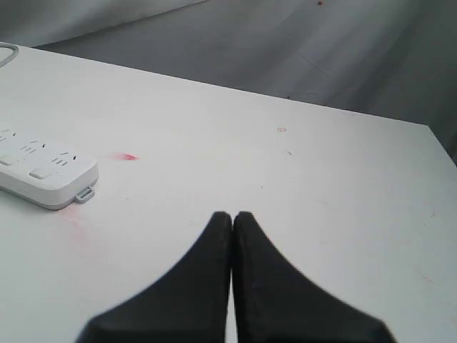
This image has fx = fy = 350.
sideways offset the white power strip vs gripper
Answer: 18.5 centimeters left.
would 50 centimeters of forward travel leave the gripper short of the white power strip
Write 1 for yes and 0 for no.
Answer: 0
